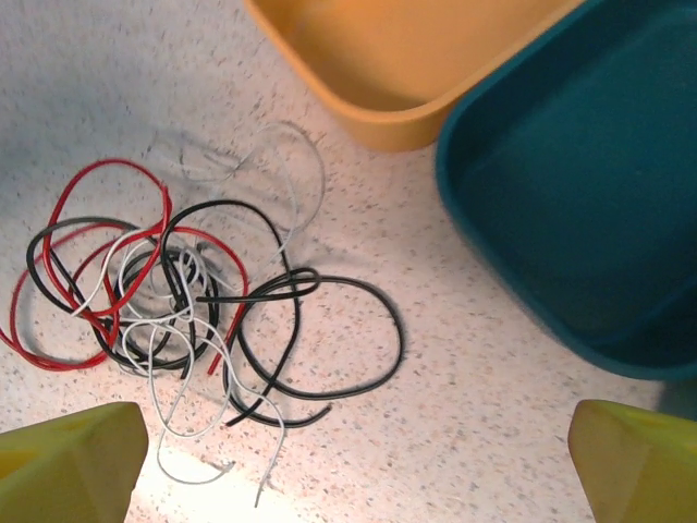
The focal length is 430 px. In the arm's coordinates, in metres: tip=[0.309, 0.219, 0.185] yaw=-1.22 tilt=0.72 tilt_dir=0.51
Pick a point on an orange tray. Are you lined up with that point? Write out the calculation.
Orange tray: at (388, 64)
Where the gripper would land if lowered straight down: (396, 393)
Gap right in the picture ≈ 0.004 m
Gap up in the picture ≈ 0.217 m
Picture right, in the arm's axes = (cos(yaw), sin(yaw)) = (cos(-1.22), sin(-1.22)) = (0.344, -0.939)
Picture up, in the arm's axes = (-sin(yaw), cos(yaw)) = (0.939, 0.344)
Move = gap right · picture right + gap up · picture up = 0.004 · (0.344, -0.939) + 0.217 · (0.939, 0.344) = (0.205, 0.071) m
Goal = tip + move = (0.309, 0.219) + (0.205, 0.071) = (0.514, 0.290) m
Distance to move = √(0.205² + 0.071²) = 0.217 m
Lined up (within 0.02 m)? 0.217 ≥ 0.02, so no
